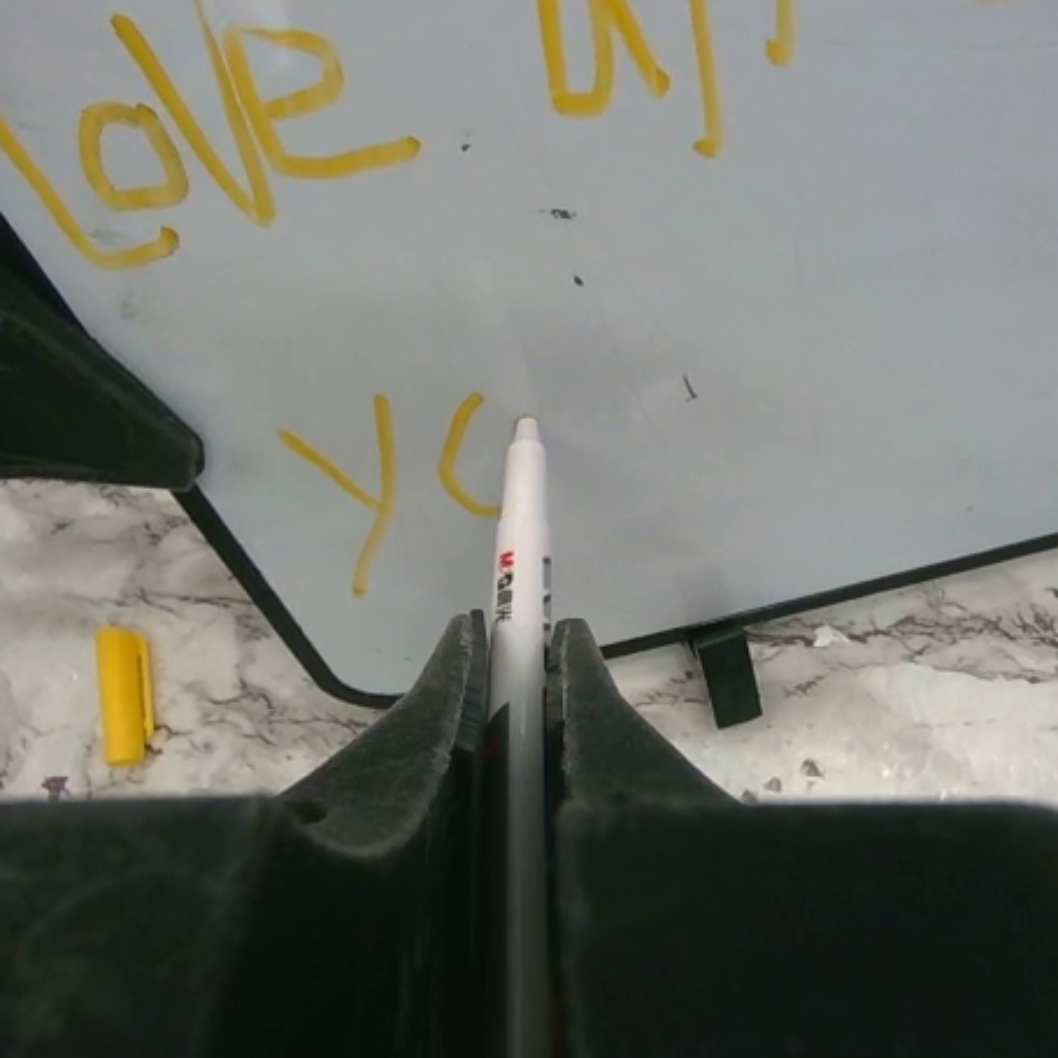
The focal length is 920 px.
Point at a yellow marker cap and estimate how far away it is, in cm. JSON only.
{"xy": [126, 689], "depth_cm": 27.3}
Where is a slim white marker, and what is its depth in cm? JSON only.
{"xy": [524, 552], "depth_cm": 15.6}
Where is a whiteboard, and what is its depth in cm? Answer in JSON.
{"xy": [870, 270], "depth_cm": 17.1}
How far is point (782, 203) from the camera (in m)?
0.159
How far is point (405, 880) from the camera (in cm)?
5.9
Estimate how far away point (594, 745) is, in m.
0.094
